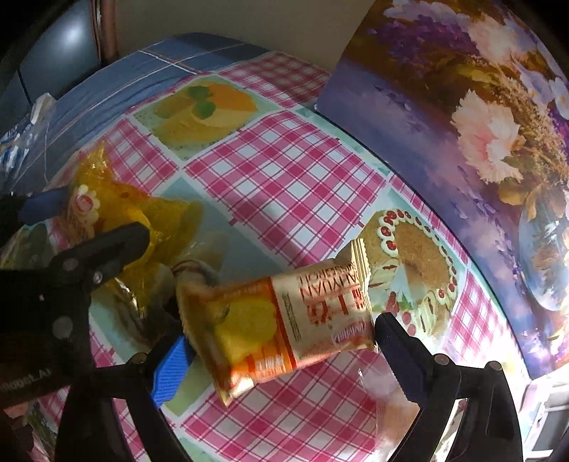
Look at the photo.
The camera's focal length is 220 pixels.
1. Which sits further from the lens, the surface at (x=159, y=183) or the yellow packet at (x=117, y=203)?
Options: the yellow packet at (x=117, y=203) | the surface at (x=159, y=183)
the surface at (x=159, y=183)
2. How far back from the lens is the surface at (x=372, y=413)?
Options: 11.1 cm | 18.8 cm
11.1 cm
3. Estimate the distance between the camera and the surface at (x=369, y=219).
Options: 8.9 cm | 15.9 cm
15.9 cm
4. Is the camera closer to the surface at (x=261, y=390) than to the surface at (x=306, y=169)?
Options: No | Yes
Yes
5. Measure how far the surface at (x=372, y=413) and the yellow packet at (x=117, y=203) are from each other.
Options: 73.9 cm | 38.6 cm | 20.2 cm
20.2 cm
